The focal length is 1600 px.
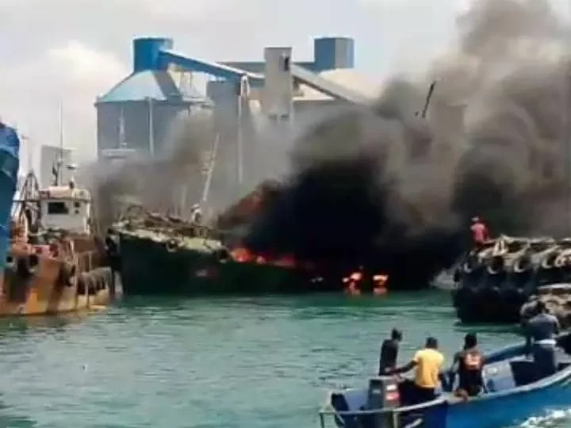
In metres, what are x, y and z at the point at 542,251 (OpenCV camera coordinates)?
(10.72, 1.57, 66.81)

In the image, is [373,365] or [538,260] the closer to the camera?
[373,365]

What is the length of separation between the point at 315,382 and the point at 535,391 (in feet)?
40.8

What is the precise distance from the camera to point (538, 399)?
34344 mm

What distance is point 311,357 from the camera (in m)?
53.4

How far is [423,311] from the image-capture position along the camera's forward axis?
254 ft

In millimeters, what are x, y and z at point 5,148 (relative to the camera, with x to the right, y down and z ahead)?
(-10661, -2495, 61156)

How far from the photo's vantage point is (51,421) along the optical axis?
3894cm

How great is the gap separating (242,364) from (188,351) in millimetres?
5698

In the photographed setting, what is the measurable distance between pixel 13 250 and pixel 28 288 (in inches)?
76.0

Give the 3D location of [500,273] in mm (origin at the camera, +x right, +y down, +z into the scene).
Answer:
(8753, 2434, 65188)

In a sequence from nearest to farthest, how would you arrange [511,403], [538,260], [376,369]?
[511,403] < [376,369] < [538,260]

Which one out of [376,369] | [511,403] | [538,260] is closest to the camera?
[511,403]

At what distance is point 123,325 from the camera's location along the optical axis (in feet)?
229

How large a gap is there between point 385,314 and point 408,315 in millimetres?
1266

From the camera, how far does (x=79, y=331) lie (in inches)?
2584

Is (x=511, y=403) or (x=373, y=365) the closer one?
(x=511, y=403)

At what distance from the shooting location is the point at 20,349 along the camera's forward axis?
2245 inches

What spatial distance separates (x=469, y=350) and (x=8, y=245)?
35.5 meters

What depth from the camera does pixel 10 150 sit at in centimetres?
6166

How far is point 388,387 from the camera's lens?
106 ft

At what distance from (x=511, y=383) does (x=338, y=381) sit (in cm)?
917

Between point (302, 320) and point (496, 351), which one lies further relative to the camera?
point (302, 320)
